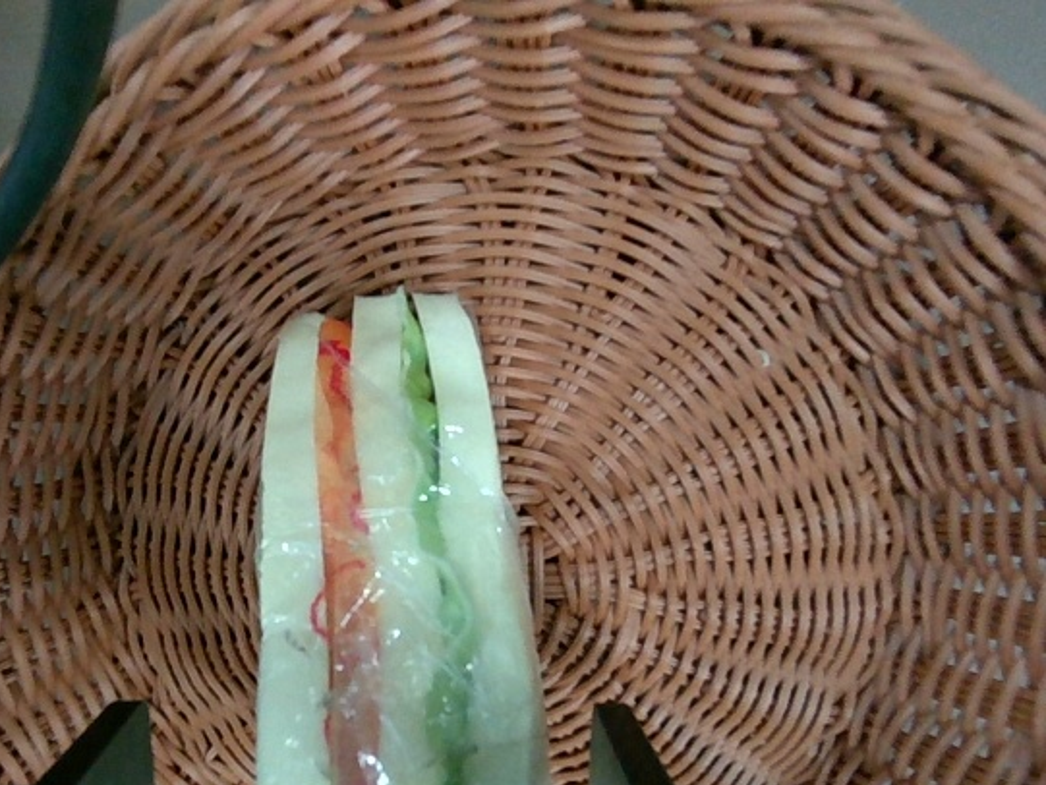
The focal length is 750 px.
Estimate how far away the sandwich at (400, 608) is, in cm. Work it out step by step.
Real size ≈ 5.1 cm
Edge pixels: (260, 608), (528, 608)
Apparent size = 528 − 260 = 268 px
Distance from the camera = focal length × real size ÷ apparent size = 750 × 5.1 ÷ 268 = 14.3 cm
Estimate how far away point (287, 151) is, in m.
0.180
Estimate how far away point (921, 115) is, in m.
0.139
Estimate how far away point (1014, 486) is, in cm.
16.6
